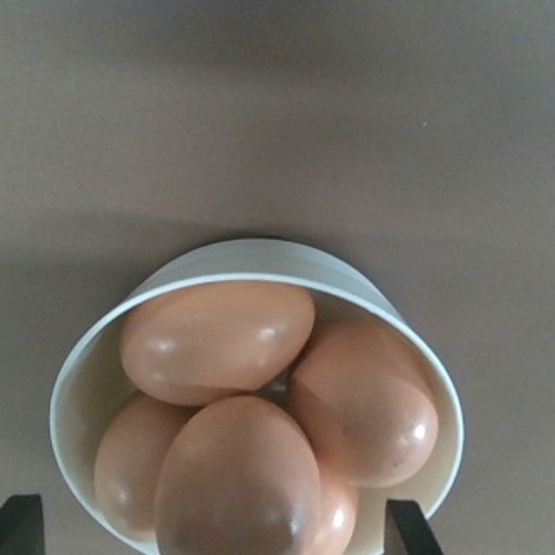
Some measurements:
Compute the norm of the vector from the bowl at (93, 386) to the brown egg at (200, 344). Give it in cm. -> ~4.3 centimeters
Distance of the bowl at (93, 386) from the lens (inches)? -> ~7.8 inches
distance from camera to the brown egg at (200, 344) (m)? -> ~0.177 meters
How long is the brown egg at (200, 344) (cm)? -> ~5.6 centimeters
